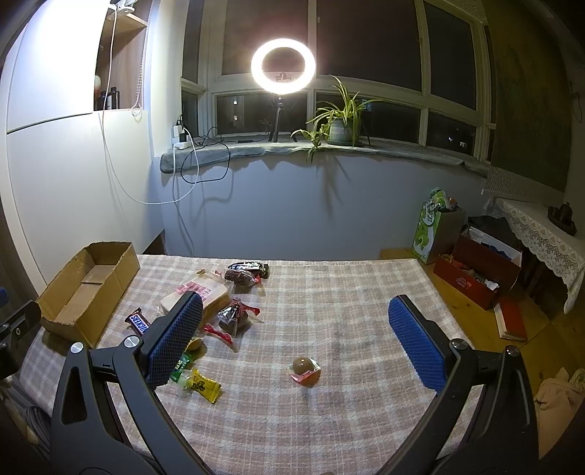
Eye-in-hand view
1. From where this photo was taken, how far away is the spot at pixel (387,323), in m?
0.317 m from the camera.
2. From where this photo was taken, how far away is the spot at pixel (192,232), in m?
0.901 m from the camera.
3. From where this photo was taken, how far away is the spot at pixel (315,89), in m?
1.295 m from the camera.
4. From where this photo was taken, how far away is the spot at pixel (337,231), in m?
0.918 m from the camera.
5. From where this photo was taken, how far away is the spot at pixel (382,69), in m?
1.234 m from the camera.
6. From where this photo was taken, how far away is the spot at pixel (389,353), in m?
0.264 m from the camera.
